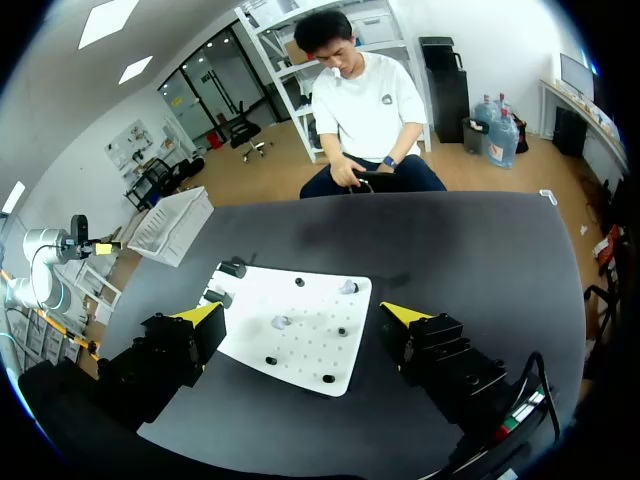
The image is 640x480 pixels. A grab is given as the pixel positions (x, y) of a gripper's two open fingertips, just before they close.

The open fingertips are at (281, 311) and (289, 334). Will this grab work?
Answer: Yes

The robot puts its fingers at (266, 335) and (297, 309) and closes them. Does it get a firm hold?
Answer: Yes

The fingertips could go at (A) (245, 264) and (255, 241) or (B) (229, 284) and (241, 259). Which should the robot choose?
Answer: B

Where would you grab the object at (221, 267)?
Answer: [[228, 281], [238, 261]]

